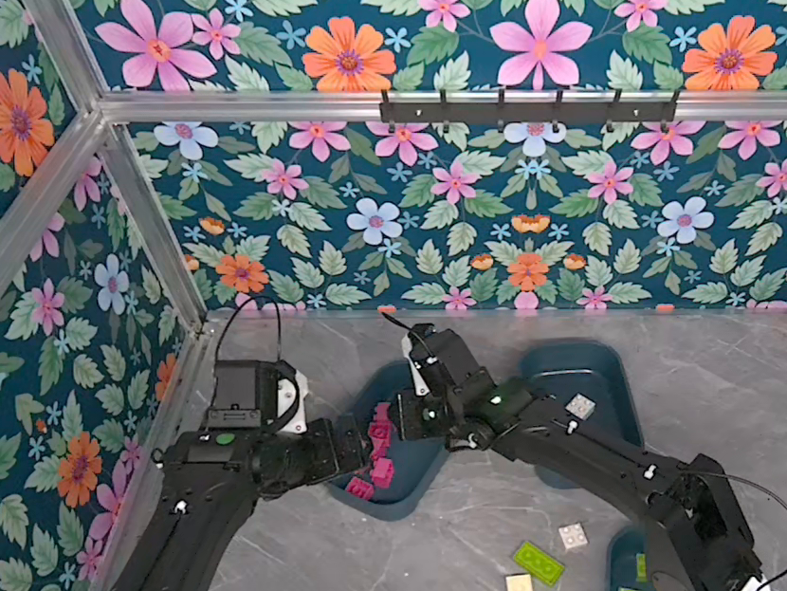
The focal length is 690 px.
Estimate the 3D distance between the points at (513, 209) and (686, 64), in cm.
32.0
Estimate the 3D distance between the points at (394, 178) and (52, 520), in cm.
66.1
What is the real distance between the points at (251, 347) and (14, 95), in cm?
48.0
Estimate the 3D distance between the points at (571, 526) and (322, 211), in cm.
61.6
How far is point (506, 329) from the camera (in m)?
1.21
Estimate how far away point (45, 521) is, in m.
0.88
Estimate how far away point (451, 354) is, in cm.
76.8
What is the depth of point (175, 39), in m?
0.88
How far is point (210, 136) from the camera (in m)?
0.99
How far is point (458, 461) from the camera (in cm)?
103.4
